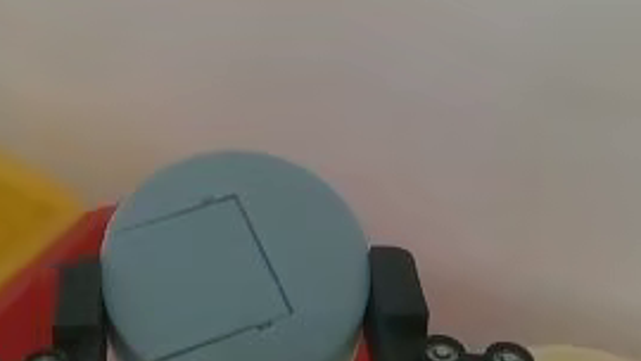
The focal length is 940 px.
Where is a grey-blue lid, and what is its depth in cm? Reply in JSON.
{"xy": [229, 279], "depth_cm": 16.1}
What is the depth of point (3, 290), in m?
0.363
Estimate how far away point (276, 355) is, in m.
0.153
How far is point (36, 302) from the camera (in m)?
0.365
